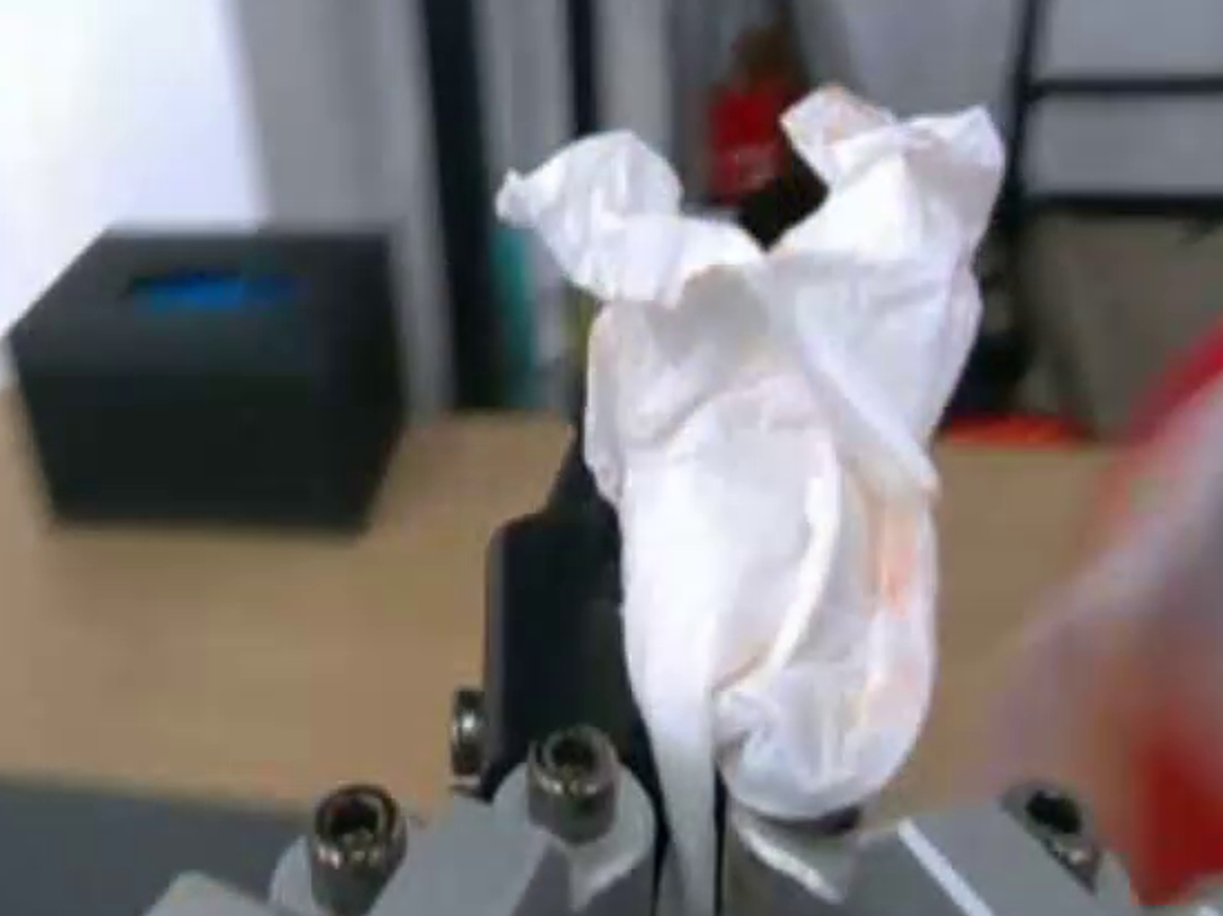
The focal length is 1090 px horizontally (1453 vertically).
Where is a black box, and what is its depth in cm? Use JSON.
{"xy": [210, 374], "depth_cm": 58.7}
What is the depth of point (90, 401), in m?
0.62
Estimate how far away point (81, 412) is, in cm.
62.2
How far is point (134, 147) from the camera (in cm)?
70.6
